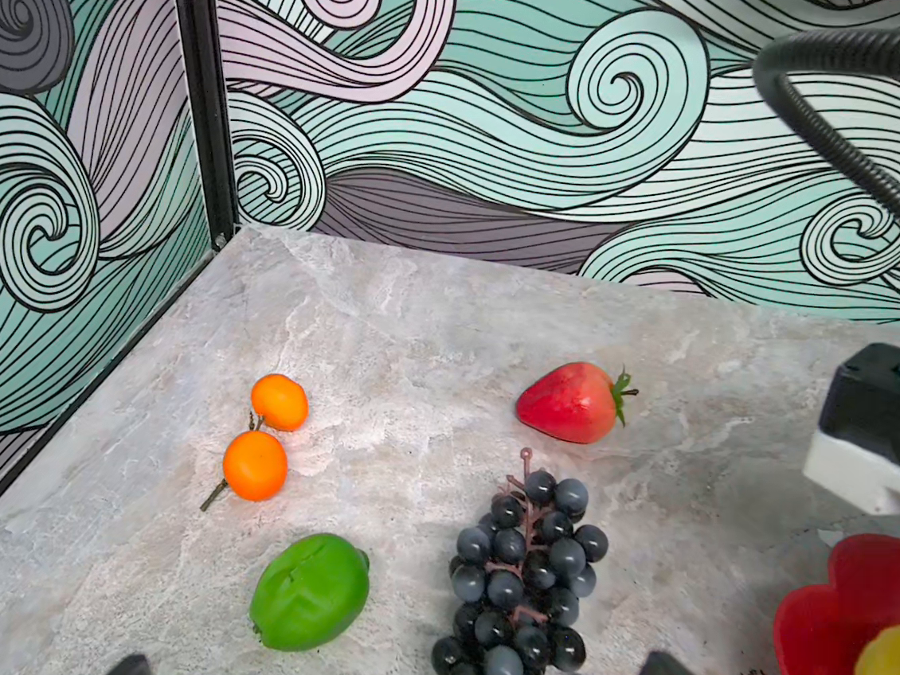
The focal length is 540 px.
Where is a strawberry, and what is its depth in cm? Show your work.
Pixel: (573, 402)
Edge pixels: (527, 389), (623, 413)
Apparent size = √((623 - 527)² + (413 - 389)²) = 99 px
True size ≈ 7.2 cm
Distance from the camera = focal length × true size / apparent size = 540 × 7.2 / 99 = 39.3 cm
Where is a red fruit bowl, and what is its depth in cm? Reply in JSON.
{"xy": [897, 584], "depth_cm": 29.8}
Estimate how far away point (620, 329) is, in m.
0.546
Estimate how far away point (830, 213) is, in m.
0.564
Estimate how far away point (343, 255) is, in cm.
62.2
